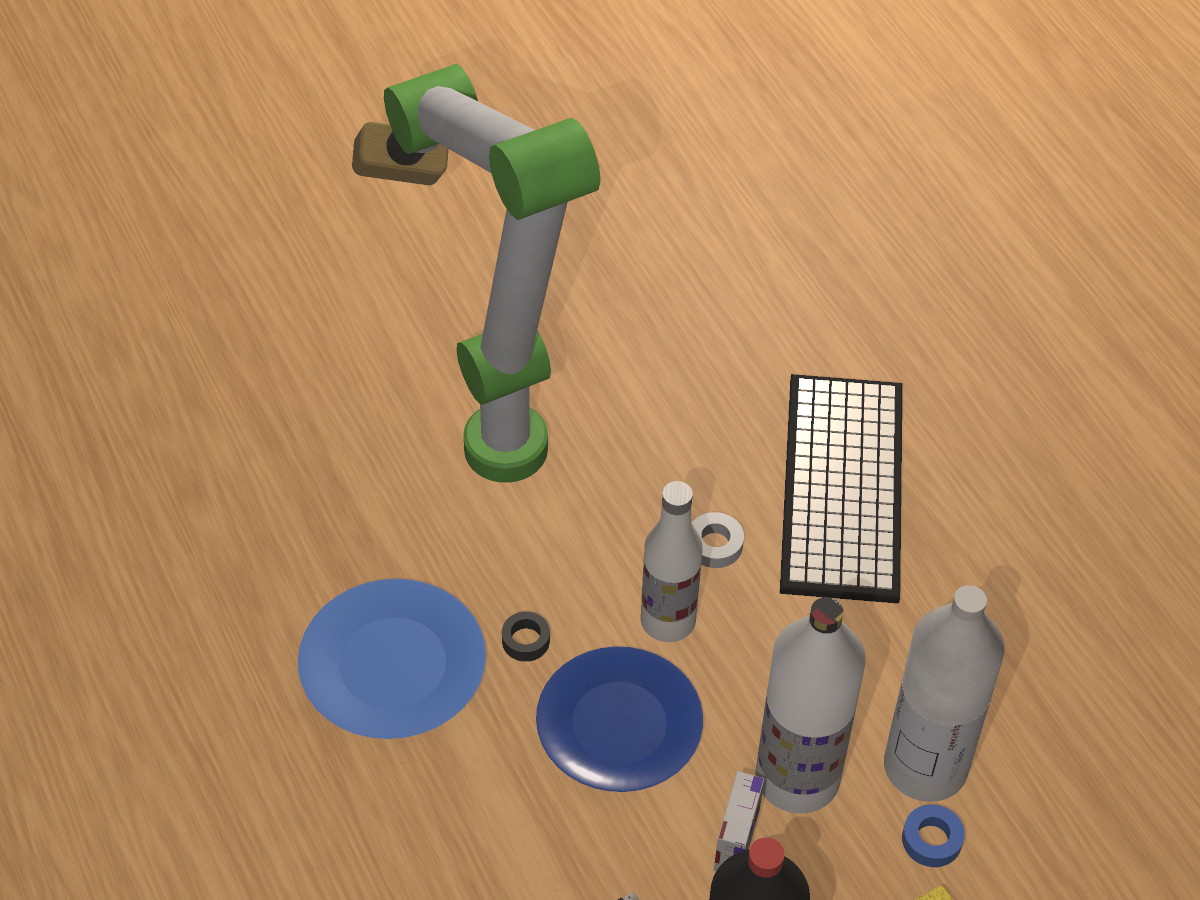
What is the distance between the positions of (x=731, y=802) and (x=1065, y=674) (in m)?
0.421

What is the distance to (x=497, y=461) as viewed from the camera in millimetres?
2514

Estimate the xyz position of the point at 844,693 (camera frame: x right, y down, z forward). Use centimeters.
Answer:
(23.0, 22.9, 211.7)

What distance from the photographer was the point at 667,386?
2.627 meters

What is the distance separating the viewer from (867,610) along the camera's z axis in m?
2.444

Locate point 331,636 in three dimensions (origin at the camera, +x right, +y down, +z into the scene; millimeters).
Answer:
(-286, 199, 2401)

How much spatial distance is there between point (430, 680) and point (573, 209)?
0.699m

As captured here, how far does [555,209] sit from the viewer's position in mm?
2094

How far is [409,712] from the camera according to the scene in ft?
7.706

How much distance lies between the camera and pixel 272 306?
8.830 ft

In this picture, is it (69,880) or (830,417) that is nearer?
(69,880)

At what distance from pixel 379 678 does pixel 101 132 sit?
90.0cm

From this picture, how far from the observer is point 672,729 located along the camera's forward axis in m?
2.343

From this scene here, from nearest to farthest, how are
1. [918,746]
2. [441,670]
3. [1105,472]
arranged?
[918,746], [441,670], [1105,472]

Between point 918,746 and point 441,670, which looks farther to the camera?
point 441,670

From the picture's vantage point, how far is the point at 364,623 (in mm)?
2418

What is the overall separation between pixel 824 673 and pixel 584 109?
41.55 inches
